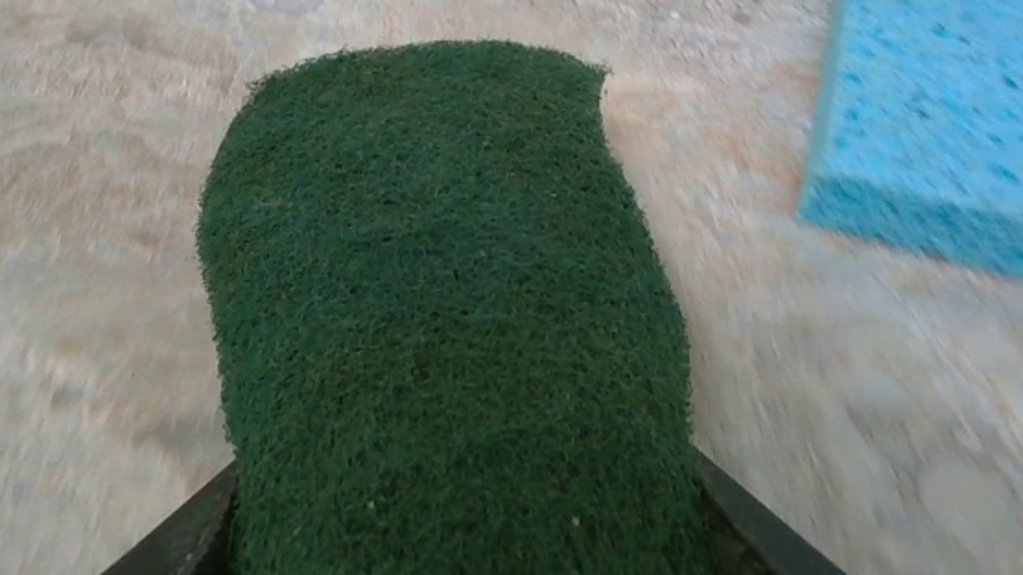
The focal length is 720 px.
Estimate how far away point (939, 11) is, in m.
0.159
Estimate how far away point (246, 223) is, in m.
0.107
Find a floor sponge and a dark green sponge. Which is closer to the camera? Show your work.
Floor sponge: pixel (924, 133), depth ≈ 13.1 cm
Dark green sponge: pixel (450, 330), depth ≈ 8.6 cm
Depths: 8.6 < 13.1
Closer to the camera: dark green sponge
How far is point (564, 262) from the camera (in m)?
0.096
